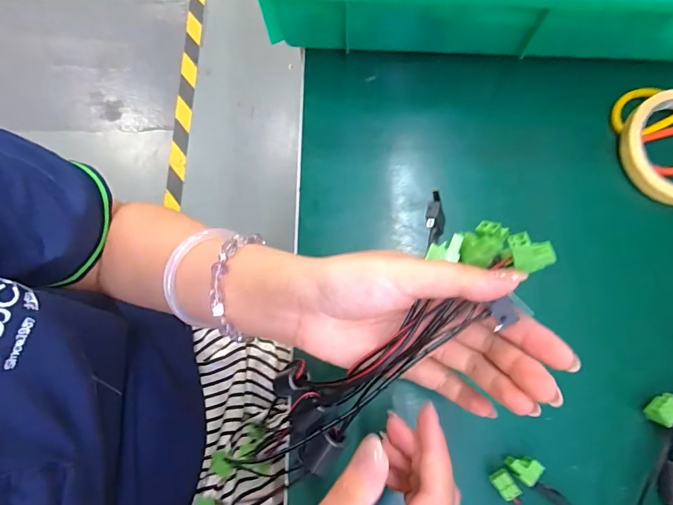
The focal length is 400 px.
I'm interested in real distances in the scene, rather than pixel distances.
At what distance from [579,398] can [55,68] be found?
68.11 inches

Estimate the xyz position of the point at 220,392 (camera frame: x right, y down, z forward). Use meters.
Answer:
(-0.122, 0.150, 0.424)

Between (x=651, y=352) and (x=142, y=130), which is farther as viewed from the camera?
(x=142, y=130)

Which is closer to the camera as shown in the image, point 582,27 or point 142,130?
point 582,27

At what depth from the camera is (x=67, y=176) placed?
0.269 metres

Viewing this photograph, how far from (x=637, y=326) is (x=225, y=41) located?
1.629 m

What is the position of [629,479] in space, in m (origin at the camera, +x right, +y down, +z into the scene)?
(0.203, 0.157, 0.253)

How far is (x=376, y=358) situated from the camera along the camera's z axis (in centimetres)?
21.1

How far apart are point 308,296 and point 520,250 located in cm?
10.1

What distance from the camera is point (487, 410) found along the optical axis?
0.204 meters

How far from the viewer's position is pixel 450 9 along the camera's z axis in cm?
30.3

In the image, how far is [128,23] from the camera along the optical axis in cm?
153.8

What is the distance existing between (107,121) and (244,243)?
133.6 cm

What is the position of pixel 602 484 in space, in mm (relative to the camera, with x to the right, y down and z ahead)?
(182, 158, 250)

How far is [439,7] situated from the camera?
0.301 m

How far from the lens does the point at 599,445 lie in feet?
0.848

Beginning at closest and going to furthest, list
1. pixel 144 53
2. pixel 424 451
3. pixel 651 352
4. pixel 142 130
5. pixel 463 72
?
pixel 424 451
pixel 651 352
pixel 463 72
pixel 142 130
pixel 144 53

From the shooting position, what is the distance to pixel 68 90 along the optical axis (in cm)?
139.4

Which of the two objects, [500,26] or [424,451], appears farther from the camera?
[500,26]

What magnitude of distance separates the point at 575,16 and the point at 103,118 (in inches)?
55.24

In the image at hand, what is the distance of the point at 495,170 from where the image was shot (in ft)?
1.047

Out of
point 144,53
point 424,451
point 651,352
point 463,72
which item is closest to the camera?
point 424,451

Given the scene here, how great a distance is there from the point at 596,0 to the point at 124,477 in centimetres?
49.1
